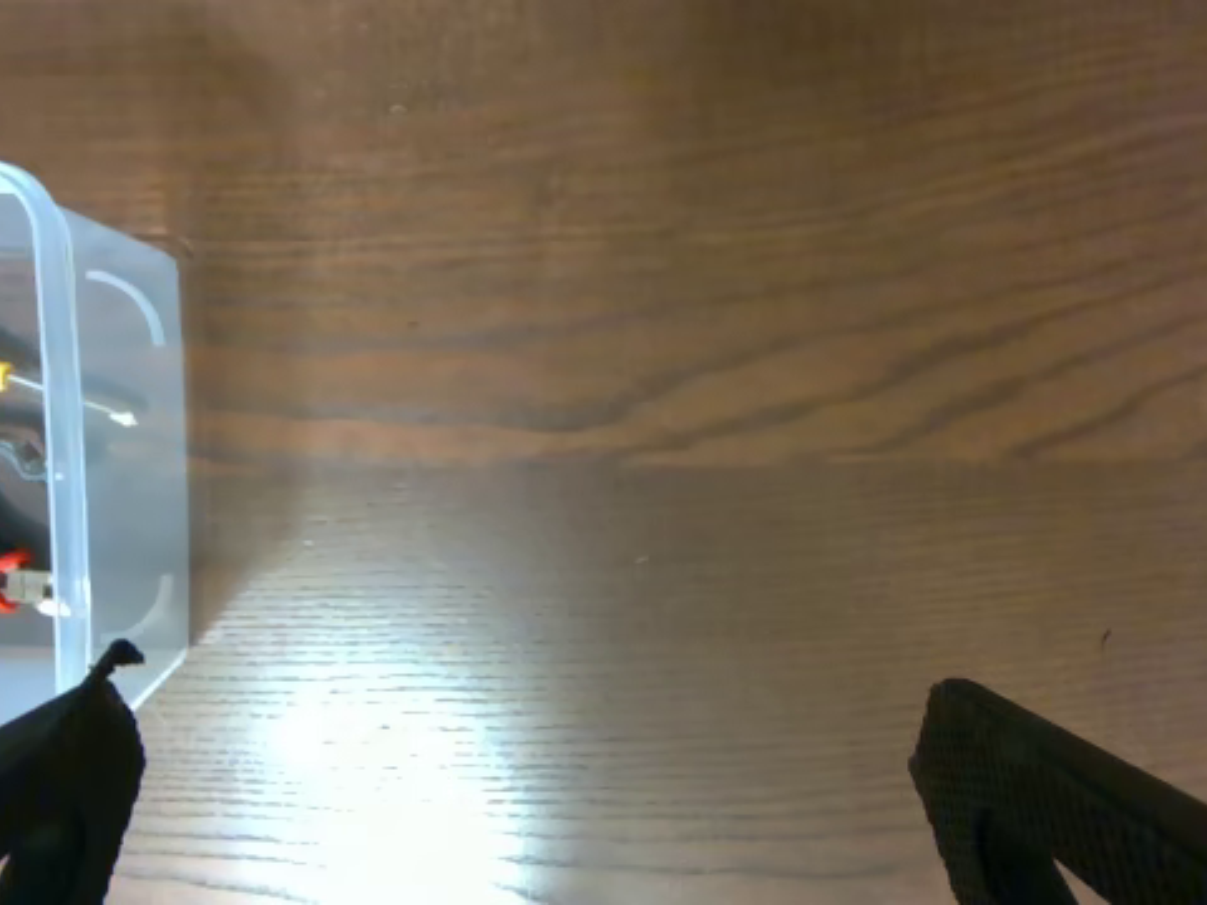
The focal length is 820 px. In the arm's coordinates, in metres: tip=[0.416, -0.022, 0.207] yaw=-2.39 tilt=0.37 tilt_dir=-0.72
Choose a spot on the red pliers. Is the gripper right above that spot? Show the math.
Red pliers: at (21, 589)
Spot straight below the gripper: (546, 505)
Gap right in the picture ≈ -0.204 m
Gap up in the picture ≈ -0.034 m
Picture right, in the arm's axes = (cos(yaw), sin(yaw)) = (cos(-2.39), sin(-2.39)) = (-0.731, -0.683)
Picture up, in the arm's axes = (-sin(yaw), cos(yaw)) = (0.683, -0.731)
Move = gap right × picture right + gap up × picture up = -0.204 × (-0.731, -0.683) + (-0.034) × (0.683, -0.731) = (0.126, 0.164) m
New position = tip + move = (0.416, -0.022) + (0.126, 0.164) = (0.542, 0.142) m
Distance to move = √(0.126² + 0.164²) = 0.207 m
Lined up (within 0.02 m)? 0.207 ≥ 0.02, so no
